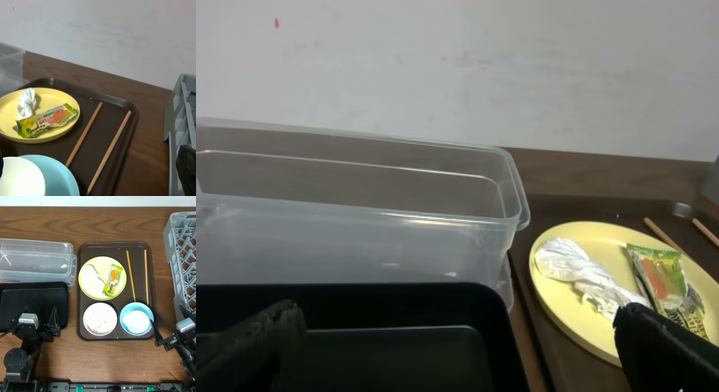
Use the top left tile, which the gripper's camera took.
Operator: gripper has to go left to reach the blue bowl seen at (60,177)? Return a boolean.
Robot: true
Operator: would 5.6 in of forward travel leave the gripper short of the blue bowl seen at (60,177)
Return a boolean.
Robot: false
